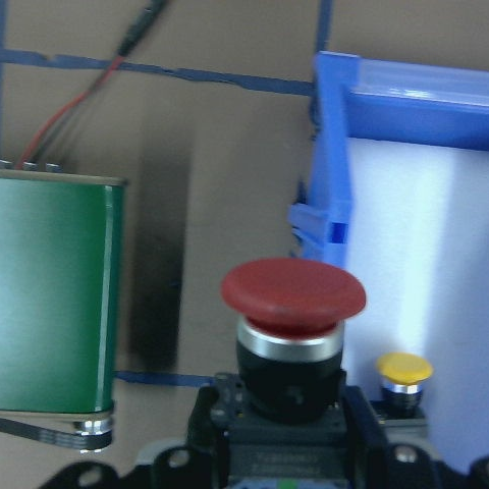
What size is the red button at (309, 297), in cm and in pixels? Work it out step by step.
Physical size: about 4.0 cm
Opposite edges: (223, 297), (365, 297)
Size in the image = 365 - 223 = 142 px
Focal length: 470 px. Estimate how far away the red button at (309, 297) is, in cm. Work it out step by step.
Distance from the camera = focal length * physical size / size in the image = 470 * 4.0 / 142 = 13.2 cm
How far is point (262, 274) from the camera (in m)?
0.14
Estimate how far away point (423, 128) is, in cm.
32.3
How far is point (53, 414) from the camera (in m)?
0.31
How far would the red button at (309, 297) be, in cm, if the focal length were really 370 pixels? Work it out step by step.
Distance from the camera = focal length * physical size / size in the image = 370 * 4.0 / 142 = 10.4 cm
